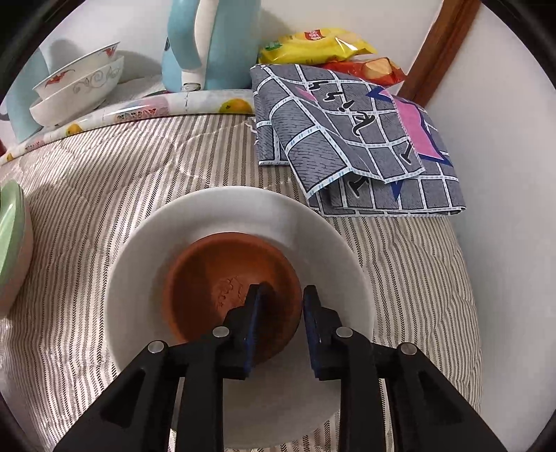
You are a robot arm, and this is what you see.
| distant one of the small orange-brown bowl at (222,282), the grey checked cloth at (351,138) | The grey checked cloth |
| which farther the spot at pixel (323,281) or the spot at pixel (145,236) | The spot at pixel (323,281) |
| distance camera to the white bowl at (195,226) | 10.3 cm |
